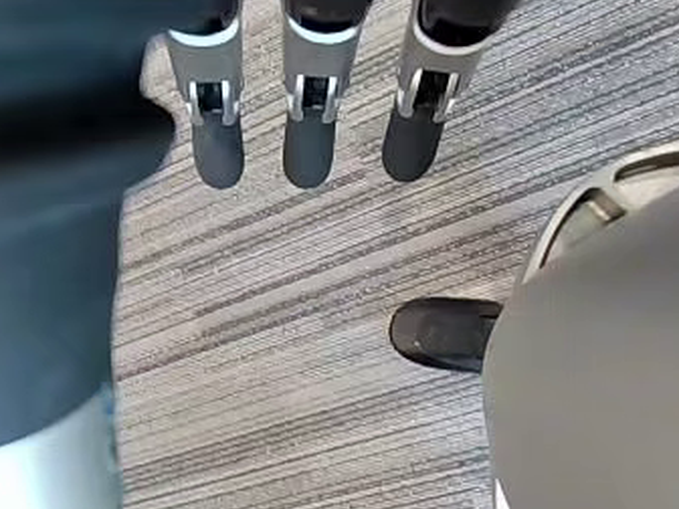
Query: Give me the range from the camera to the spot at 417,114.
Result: 16.0 centimeters
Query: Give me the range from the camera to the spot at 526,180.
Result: 59.7 centimeters
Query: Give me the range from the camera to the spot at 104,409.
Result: 8.2 centimeters
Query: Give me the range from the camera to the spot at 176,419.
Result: 64.1 centimeters
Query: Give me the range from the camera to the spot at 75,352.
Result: 6.9 centimeters
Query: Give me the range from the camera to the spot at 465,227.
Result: 60.4 centimeters
